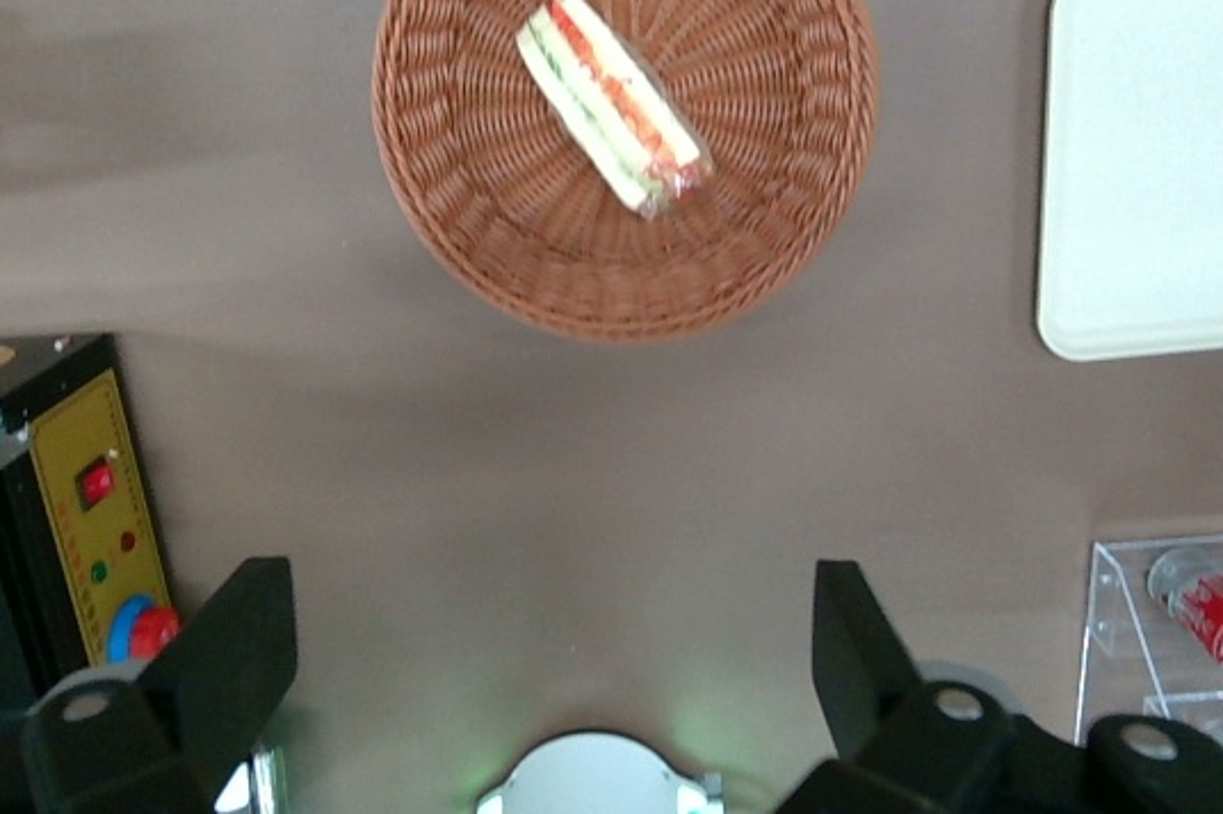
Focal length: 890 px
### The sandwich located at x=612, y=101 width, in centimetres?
roughly 5.4 centimetres

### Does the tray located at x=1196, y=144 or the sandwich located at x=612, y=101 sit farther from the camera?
the tray

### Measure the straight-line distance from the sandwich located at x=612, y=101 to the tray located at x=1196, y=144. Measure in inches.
roughly 15.6 inches

